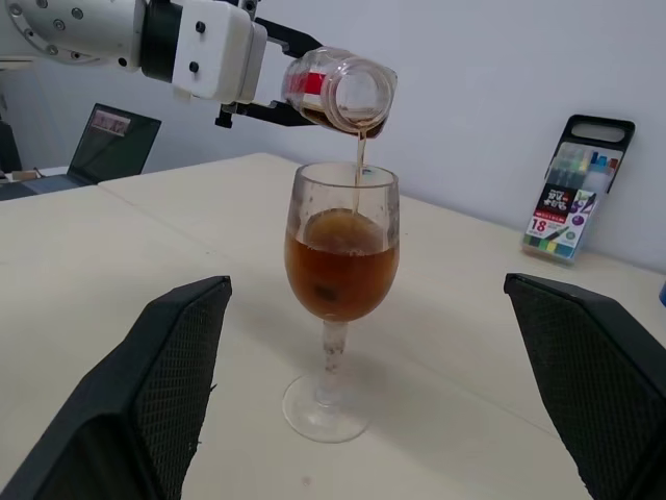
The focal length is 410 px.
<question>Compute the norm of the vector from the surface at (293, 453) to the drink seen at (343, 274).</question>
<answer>12.3 centimetres</answer>
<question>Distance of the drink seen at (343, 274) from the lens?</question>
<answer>22.2 centimetres</answer>
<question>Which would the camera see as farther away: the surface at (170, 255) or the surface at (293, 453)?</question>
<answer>The surface at (170, 255)</answer>
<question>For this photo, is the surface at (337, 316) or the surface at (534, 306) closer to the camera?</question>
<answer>The surface at (534, 306)</answer>
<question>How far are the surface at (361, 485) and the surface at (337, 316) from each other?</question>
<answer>10.1 centimetres</answer>
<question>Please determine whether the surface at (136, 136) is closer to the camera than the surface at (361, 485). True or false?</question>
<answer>False</answer>
